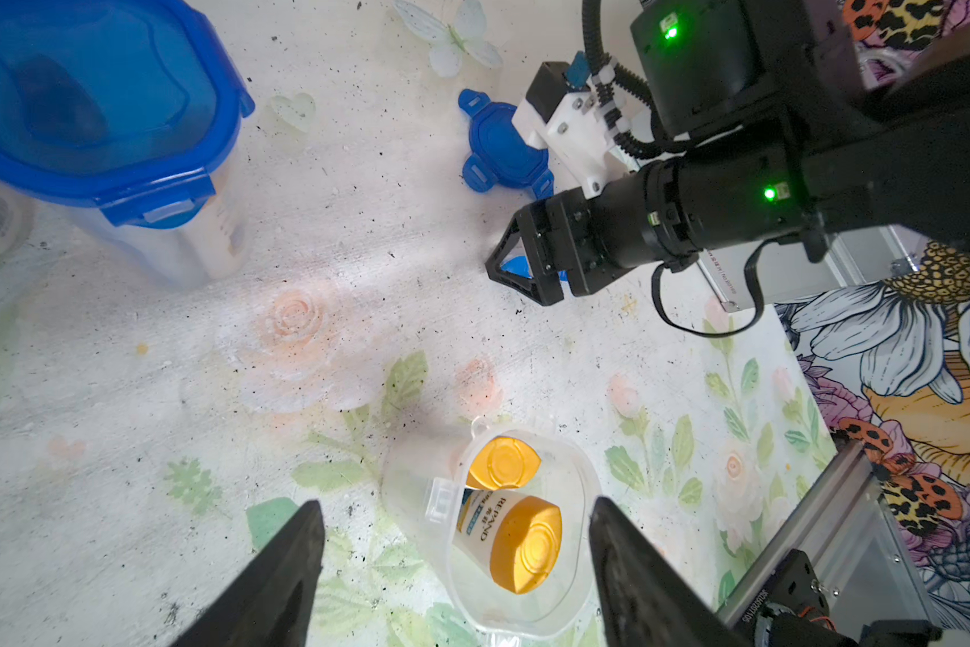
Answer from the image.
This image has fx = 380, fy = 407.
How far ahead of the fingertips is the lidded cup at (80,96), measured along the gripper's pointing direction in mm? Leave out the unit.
80
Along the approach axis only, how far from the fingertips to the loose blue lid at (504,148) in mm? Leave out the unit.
341
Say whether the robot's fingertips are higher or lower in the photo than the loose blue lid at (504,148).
lower
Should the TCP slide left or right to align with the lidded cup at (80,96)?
left
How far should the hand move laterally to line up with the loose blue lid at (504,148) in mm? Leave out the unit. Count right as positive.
42
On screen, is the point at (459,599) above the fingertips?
no
